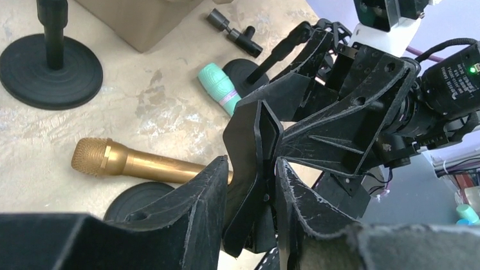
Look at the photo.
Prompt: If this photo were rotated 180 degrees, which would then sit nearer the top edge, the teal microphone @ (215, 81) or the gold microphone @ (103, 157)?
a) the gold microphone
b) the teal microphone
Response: a

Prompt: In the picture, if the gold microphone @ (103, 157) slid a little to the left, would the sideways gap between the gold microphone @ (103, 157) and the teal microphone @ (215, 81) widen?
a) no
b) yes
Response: b

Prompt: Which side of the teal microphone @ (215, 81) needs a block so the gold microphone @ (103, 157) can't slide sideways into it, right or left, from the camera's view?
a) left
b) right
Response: a

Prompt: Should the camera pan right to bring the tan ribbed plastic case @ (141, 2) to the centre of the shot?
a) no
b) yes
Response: a

